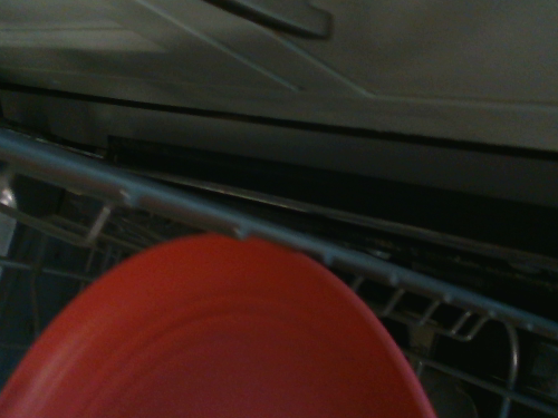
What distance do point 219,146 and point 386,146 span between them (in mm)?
162

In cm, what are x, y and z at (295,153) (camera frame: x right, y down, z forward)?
(1.1, -3.8, 46.2)

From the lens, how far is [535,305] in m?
0.375

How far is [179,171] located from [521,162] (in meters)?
0.292

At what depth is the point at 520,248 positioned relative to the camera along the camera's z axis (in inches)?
13.89

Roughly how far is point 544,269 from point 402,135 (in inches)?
4.05

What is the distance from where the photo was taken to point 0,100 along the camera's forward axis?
0.726 metres

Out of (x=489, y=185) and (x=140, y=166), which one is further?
(x=140, y=166)

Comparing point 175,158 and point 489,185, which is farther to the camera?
point 175,158

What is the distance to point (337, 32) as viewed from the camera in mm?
248

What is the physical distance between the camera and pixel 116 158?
2.017ft

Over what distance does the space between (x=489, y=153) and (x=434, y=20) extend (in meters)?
0.154

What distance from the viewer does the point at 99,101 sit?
598 mm

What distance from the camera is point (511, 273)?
1.214 feet

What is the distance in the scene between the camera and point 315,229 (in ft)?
1.535

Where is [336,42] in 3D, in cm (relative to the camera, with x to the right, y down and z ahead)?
(2.2, -6.4, 25.7)

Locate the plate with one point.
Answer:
(215, 369)
